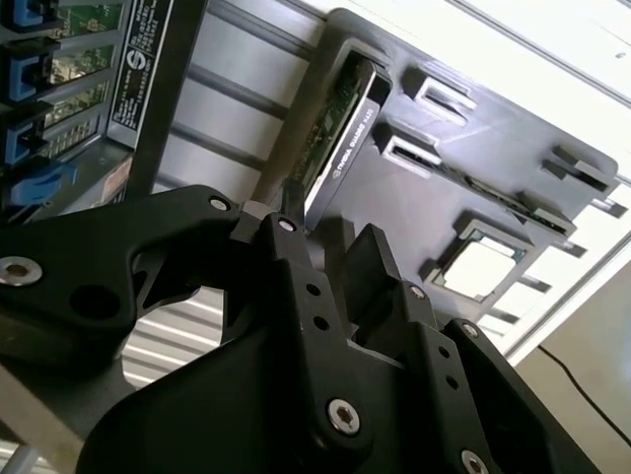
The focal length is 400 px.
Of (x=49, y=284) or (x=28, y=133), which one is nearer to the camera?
(x=49, y=284)

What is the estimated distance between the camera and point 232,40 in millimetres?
234

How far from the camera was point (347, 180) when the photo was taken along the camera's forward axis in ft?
0.90

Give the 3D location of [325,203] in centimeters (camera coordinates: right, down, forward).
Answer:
(0.5, -1.7, 20.3)

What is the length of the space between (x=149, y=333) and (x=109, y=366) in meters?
0.32

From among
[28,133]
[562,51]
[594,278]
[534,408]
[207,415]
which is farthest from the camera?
[594,278]

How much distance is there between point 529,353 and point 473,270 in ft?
0.47

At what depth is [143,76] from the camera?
0.23 meters

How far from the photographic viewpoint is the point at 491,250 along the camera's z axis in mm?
286

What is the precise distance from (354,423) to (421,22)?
23.2 cm

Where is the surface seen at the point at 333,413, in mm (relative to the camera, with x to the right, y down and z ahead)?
(3, 27, 61)

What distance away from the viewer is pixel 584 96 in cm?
25.1

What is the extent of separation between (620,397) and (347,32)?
2.24 meters

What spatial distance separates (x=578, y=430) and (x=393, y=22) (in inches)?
93.22

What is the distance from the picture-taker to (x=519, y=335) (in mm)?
360

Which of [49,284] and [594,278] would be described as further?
[594,278]

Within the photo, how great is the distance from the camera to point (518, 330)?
35.7 centimetres

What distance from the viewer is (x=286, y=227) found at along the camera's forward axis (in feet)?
0.37

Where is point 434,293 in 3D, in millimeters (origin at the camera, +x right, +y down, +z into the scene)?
(96, 46, 324)

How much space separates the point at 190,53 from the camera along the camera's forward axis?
0.22m

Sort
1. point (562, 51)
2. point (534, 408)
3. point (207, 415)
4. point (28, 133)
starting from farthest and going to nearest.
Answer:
point (562, 51) > point (28, 133) > point (534, 408) > point (207, 415)

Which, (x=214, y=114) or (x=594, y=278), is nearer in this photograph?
(x=214, y=114)

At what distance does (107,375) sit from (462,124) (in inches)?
8.77
